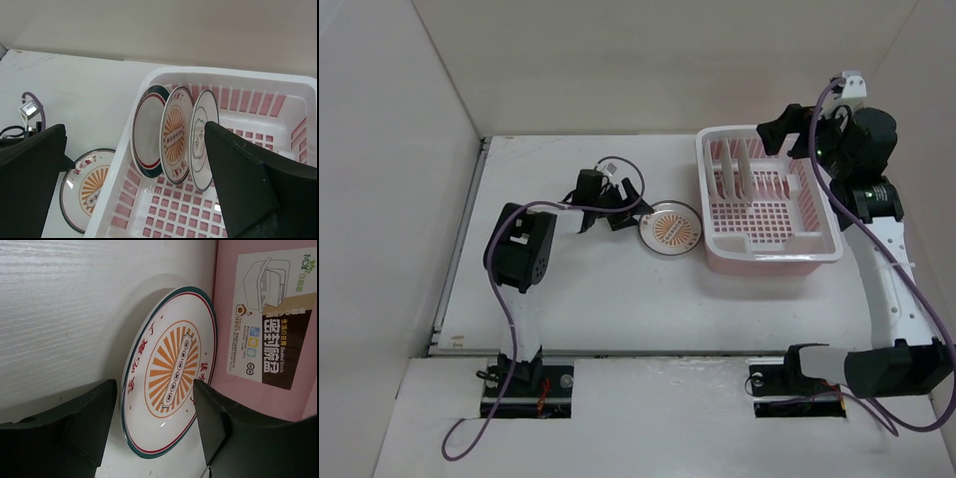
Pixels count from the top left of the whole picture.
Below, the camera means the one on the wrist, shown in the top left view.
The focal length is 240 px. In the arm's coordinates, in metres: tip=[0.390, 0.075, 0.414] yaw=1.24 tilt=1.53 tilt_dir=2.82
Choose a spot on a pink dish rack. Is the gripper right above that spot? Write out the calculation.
Pink dish rack: pixel (233, 77)
Going straight down, the gripper lands at: (182, 226)
Gap right in the picture ≈ 0.125 m
Gap up in the picture ≈ 0.218 m
Picture right, in the arm's axes = (cos(yaw), sin(yaw)) = (cos(1.24), sin(1.24)) = (0.325, 0.946)
Picture up, in the arm's axes = (-sin(yaw), cos(yaw)) = (-0.946, 0.325)
Move = gap right * picture right + gap up * picture up = 0.125 * (0.325, 0.946) + 0.218 * (-0.946, 0.325) = (-0.166, 0.189) m
New position = tip + move = (0.390, 0.075) + (-0.166, 0.189) = (0.224, 0.264) m
Length of the move = sqrt((-0.166)^2 + 0.189^2) = 0.252 m
Lined up (within 0.02 m)? 0.252 >= 0.02, so no
